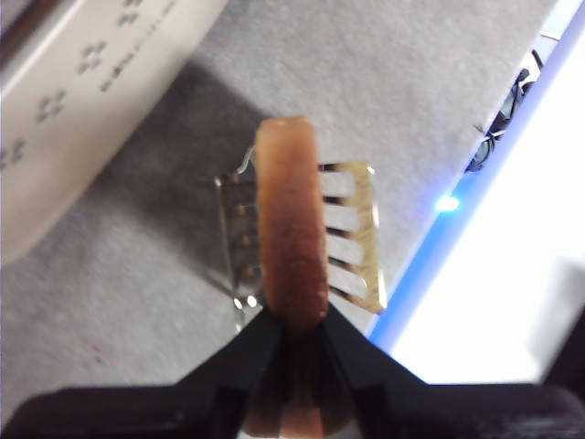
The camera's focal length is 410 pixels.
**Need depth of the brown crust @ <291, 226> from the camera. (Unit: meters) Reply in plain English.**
Roughly 0.101 m.

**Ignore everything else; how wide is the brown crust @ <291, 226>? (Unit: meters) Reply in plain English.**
Maybe 0.016 m.

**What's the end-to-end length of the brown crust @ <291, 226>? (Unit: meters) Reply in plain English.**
Around 0.057 m, longest side.

